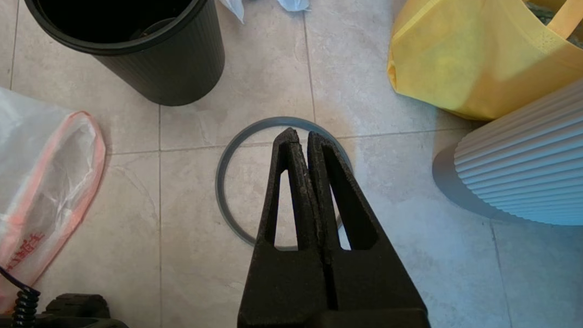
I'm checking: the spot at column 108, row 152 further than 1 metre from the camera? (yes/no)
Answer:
no
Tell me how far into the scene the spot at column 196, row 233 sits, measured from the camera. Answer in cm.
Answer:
64.0 centimetres
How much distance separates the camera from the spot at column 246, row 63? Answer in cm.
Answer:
70.4 centimetres
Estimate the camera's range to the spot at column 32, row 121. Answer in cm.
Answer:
66.7 centimetres
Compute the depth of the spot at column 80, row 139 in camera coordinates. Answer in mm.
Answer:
667 millimetres
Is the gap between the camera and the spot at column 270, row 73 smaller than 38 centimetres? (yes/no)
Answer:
no
